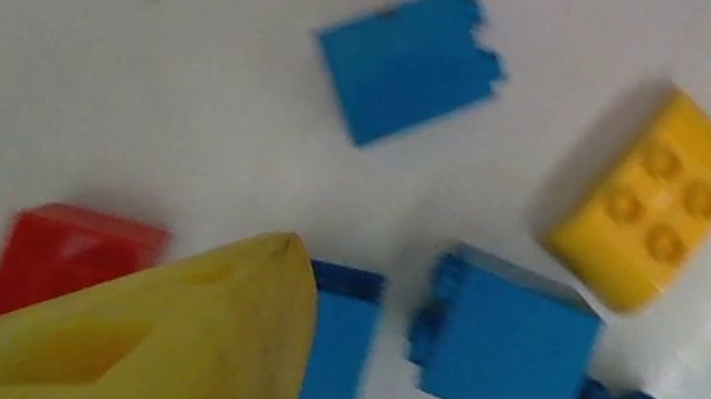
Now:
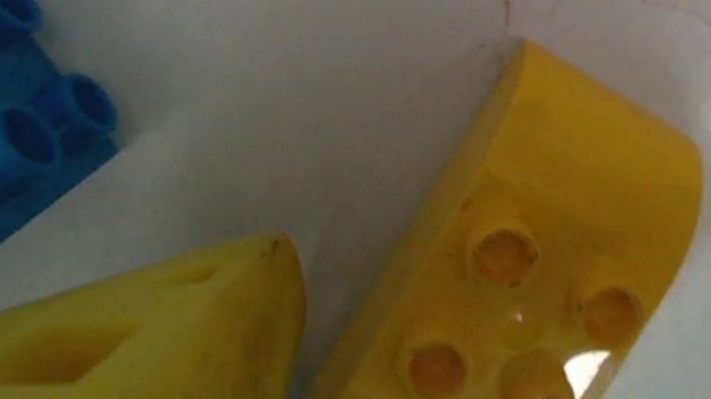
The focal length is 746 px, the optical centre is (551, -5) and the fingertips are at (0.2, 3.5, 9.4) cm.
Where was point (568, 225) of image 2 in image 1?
[694, 159]
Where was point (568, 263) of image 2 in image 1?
[691, 176]
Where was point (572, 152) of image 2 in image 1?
[698, 131]
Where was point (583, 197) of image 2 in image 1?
[701, 150]
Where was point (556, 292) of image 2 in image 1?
[684, 188]
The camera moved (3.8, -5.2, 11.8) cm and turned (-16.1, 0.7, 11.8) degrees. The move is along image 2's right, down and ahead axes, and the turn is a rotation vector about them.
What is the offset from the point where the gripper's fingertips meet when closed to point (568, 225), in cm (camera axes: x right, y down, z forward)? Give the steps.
In image 1: (694, 159)
Lens distortion: small
With the camera's turn undone = (694, 159) rotated by (16.1, -0.7, -11.8) degrees = (691, -83)
Disparity in y = -83 - 225 = -308 px
Pixels from centre = -83 - (-5) = -78 px
Depth = (focal length * move down - pixels from centre * move ahead) / disparity = (746 * (-5.2) - (-78) * 11.8) / (-308) = (-3879.2 - (-920.4)) / (-308) = -2958.8 / (-308) = 9.6 cm
Right of the camera = (x - centre x) * depth / focal length = (568 - 551) * 9.6 / 746 = 0.2 cm
Down from the camera = (y - centre y) * depth / focal length = (225 - (-5)) * 9.6 / 746 = 3.0 cm
From the fingertips = (right, down, depth) - fingertips = (0.2, 3.0, 9.6) - (0.2, 3.5, 9.4) = (0.0, -0.5, 0.2) cm
Would the fingertips close on that exact spot? yes
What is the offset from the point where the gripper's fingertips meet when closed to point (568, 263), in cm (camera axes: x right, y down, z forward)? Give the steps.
In image 1: (691, 176)
Lens distortion: small
With the camera's turn undone = (691, 176) rotated by (16.1, -0.7, -11.8) degrees = (691, -66)
Disparity in y = -66 - 263 = -329 px
Pixels from centre = -66 - (-5) = -61 px
Depth = (focal length * move down - pixels from centre * move ahead) / disparity = (746 * (-5.2) - (-61) * 11.8) / (-329) = (-3879.2 - (-719.8)) / (-329) = -3159.4 / (-329) = 9.6 cm
Right of the camera = (x - centre x) * depth / focal length = (568 - 551) * 9.6 / 746 = 0.2 cm
Down from the camera = (y - centre y) * depth / focal length = (263 - (-5)) * 9.6 / 746 = 3.4 cm
From the fingertips = (right, down, depth) - fingertips = (0.2, 3.4, 9.6) - (0.2, 3.5, 9.4) = (0.0, -0.1, 0.2) cm
Would the fingertips close on that exact spot? yes
